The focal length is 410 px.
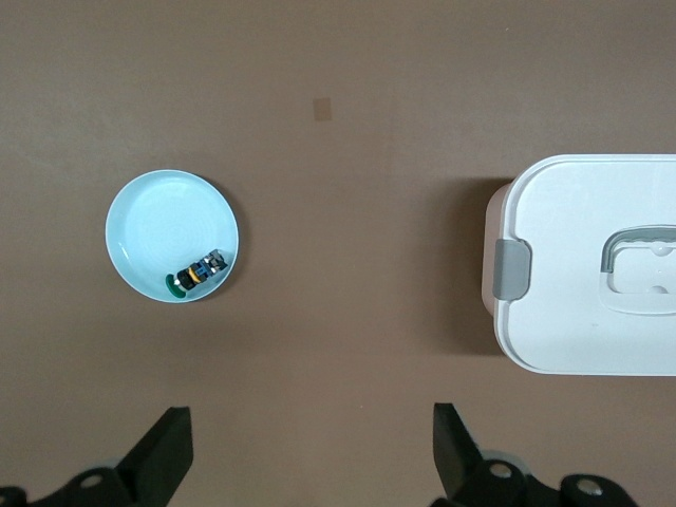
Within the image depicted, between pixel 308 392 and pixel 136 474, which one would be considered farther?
pixel 308 392

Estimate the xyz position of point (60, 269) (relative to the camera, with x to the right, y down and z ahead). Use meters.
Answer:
(-0.411, 0.017, 0.594)

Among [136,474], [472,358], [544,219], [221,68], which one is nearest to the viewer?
[136,474]

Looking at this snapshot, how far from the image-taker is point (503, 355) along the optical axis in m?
0.60

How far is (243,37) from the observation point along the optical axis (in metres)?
0.54

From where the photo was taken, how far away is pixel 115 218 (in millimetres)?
570

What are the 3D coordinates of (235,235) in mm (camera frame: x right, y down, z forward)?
(-147, -32, 568)

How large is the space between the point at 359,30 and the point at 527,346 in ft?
1.47

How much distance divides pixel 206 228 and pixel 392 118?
30.0 cm

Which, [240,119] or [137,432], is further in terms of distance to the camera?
[137,432]

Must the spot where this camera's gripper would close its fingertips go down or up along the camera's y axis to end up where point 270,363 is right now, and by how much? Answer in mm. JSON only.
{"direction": "down", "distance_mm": 96}

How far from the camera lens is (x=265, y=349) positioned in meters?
0.61

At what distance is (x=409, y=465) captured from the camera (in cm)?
63.3

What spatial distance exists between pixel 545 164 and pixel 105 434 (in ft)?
2.36

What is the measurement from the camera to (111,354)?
2.009 ft

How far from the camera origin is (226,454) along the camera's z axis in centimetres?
63.4

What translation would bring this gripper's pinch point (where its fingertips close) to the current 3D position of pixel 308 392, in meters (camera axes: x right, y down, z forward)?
(-0.039, 0.140, 0.453)

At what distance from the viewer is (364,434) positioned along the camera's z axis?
626 millimetres

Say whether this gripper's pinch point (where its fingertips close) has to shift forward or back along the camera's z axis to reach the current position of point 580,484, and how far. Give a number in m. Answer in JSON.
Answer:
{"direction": "back", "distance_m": 0.068}

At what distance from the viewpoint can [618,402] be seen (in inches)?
24.15

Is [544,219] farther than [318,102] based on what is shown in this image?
No

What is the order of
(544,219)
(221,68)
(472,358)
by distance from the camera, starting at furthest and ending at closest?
(472,358), (221,68), (544,219)

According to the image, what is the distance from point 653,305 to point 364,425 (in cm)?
40.9

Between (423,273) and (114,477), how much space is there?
515 millimetres

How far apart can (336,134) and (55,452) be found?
2.142 ft

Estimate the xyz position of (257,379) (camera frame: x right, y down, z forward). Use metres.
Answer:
(-0.127, 0.183, 0.615)

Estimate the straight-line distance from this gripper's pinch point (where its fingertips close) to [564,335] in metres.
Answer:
0.38
